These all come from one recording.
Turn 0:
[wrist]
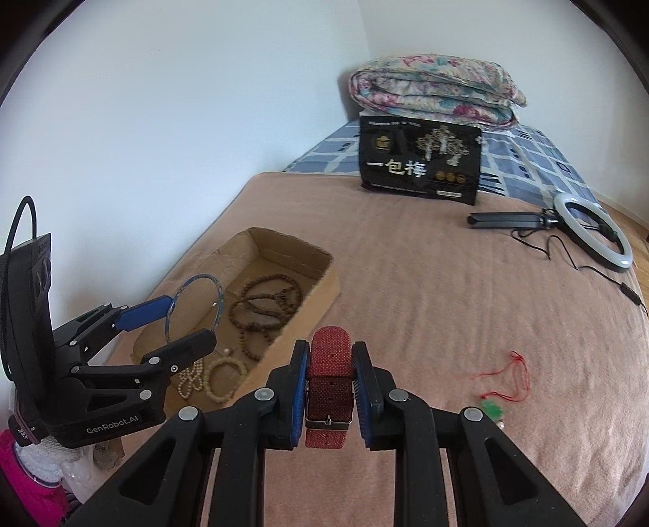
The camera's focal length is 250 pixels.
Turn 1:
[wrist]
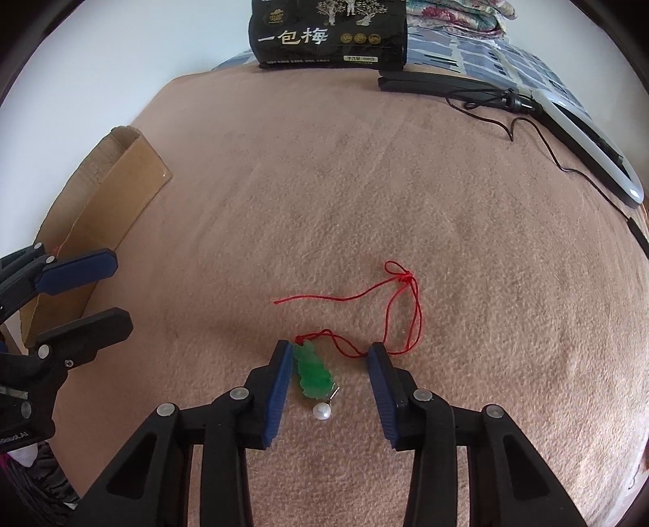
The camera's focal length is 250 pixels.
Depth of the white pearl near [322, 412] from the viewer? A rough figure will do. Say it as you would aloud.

one hundred ten millimetres

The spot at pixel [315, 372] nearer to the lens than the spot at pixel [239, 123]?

yes

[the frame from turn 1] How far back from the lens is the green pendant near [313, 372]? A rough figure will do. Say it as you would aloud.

one hundred twenty-one millimetres

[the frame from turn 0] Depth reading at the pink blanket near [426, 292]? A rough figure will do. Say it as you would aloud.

three hundred six millimetres

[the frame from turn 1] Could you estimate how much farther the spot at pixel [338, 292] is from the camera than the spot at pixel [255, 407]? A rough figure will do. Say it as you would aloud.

sixty-five millimetres

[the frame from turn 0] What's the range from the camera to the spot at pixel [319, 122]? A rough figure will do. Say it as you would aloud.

seven hundred ninety-two millimetres

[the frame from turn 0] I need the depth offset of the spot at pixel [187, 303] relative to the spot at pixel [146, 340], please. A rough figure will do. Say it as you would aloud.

forty-seven millimetres

